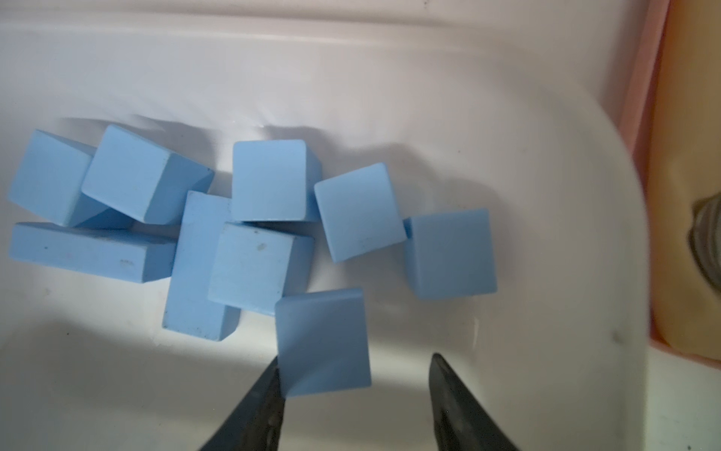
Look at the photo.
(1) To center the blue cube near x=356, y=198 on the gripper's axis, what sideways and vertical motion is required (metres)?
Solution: left by 0.001 m and up by 0.052 m
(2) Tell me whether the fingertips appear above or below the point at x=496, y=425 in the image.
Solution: above
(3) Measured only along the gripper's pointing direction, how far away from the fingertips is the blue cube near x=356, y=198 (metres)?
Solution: around 0.029 m
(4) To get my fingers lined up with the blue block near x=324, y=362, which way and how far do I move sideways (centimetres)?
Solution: left by 1.1 cm
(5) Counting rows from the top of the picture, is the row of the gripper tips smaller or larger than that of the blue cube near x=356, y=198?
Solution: larger
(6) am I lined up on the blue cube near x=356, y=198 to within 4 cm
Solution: no
